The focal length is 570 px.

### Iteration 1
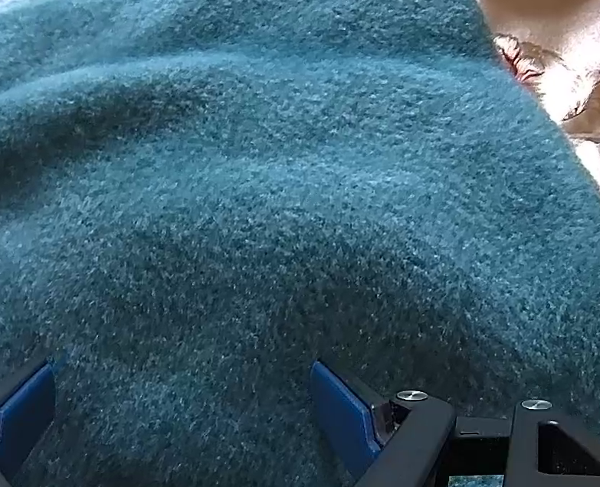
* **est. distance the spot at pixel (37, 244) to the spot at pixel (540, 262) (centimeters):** 16.1
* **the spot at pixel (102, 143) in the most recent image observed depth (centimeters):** 20.1

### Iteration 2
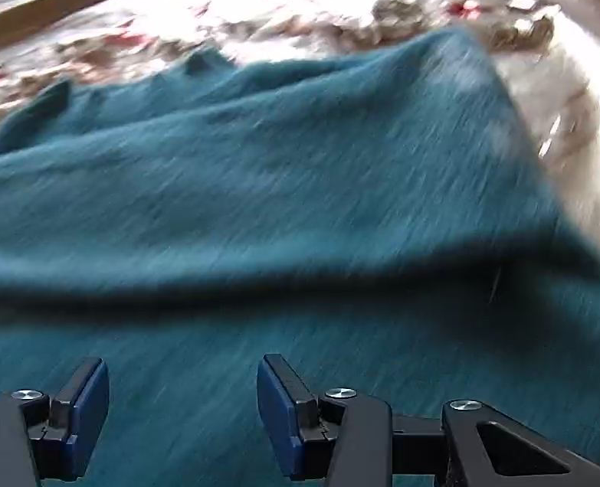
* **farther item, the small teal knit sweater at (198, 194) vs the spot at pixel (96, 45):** spot at pixel (96, 45)
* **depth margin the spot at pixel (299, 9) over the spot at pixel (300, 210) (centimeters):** 18.1

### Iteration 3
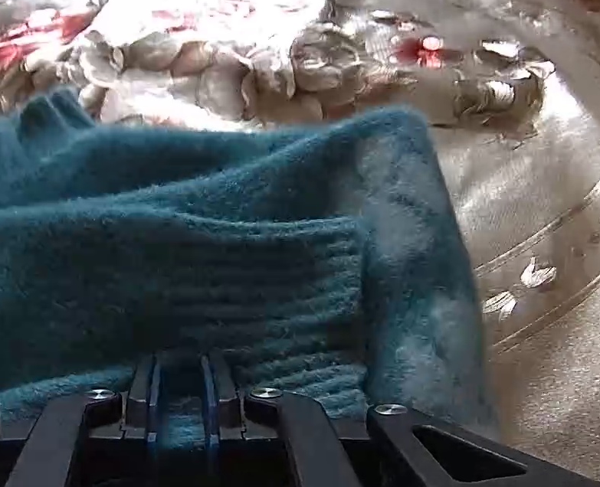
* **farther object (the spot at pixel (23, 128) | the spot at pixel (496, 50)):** spot at pixel (496, 50)
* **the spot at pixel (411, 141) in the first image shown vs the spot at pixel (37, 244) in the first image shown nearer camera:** spot at pixel (37, 244) in the first image shown
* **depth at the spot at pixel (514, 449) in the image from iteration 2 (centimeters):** 8.2
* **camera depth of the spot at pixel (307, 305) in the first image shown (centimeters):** 16.8
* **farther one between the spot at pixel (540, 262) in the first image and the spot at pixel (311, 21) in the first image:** spot at pixel (311, 21) in the first image
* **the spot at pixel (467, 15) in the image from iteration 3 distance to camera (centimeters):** 34.1
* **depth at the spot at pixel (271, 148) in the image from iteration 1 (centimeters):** 20.1
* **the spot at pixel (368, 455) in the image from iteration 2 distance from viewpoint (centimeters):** 7.8
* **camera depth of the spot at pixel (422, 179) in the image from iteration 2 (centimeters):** 24.7
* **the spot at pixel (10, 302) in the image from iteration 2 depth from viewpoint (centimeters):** 23.6
